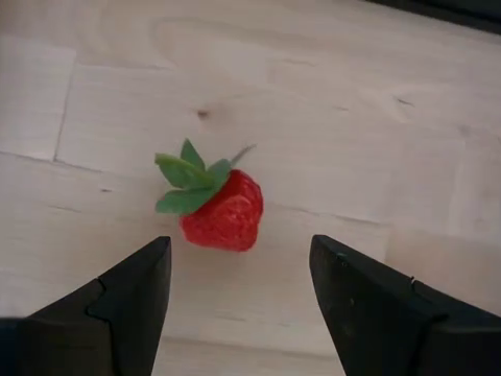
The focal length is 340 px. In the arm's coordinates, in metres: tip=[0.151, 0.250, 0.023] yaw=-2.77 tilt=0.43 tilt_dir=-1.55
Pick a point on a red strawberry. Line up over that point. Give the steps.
Red strawberry: at (219, 210)
Where the gripper would land: (227, 247)
Error right in the picture ≈ -0.003 m
Error up in the picture ≈ 0.013 m
Picture right, in the arm's axes = (cos(yaw), sin(yaw)) = (cos(-2.77), sin(-2.77)) = (-0.932, -0.363)
Picture up, in the arm's axes = (-sin(yaw), cos(yaw)) = (0.363, -0.932)
Move = error right × picture right + error up × picture up = -0.003 × (-0.932, -0.363) + 0.013 × (0.363, -0.932) = (0.008, -0.011) m
Goal = tip + move = (0.151, 0.250) + (0.008, -0.011) = (0.159, 0.239) m
Length of the move = √(0.008² + (-0.011)²) = 0.014 m
Lined up to begin with (within 0.02 m)? 0.014 < 0.02, so yes
